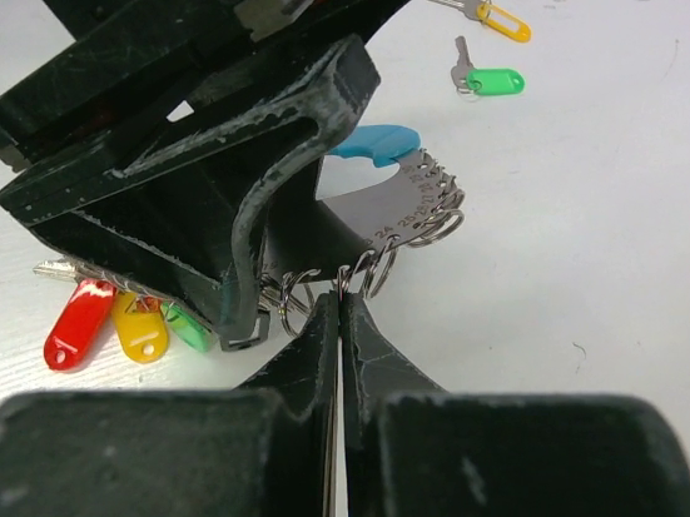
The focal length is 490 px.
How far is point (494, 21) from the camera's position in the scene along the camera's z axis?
1.251ft

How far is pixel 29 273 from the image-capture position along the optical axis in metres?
0.251

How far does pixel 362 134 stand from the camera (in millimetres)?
221

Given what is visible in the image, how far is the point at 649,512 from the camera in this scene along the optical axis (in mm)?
30

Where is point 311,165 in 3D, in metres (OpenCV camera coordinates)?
(-0.013, -0.035, 0.182)

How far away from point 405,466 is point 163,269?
133 mm

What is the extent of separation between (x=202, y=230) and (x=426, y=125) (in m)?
0.237

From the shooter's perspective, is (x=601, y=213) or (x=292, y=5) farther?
(x=601, y=213)

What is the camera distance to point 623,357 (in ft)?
0.949

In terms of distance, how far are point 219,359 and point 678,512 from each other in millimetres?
239

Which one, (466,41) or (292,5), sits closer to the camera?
(292,5)

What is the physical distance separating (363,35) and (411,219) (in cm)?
6.0

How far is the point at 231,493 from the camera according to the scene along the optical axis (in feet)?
0.101

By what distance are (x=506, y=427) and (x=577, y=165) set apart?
13.95 inches

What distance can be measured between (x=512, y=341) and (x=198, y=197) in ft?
0.715

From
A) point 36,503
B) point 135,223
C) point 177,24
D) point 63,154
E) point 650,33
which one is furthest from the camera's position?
point 650,33

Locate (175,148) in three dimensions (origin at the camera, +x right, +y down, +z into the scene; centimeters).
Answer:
(-3.2, -2.1, 9.2)

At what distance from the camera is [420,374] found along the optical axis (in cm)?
8.8

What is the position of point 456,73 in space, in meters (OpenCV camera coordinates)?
(0.082, -0.137, 0.356)

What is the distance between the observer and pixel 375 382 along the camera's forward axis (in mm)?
82

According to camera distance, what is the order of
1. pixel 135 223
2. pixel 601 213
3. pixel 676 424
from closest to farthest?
pixel 135 223 < pixel 676 424 < pixel 601 213

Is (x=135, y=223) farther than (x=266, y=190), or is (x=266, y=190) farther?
(x=135, y=223)

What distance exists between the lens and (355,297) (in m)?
0.138
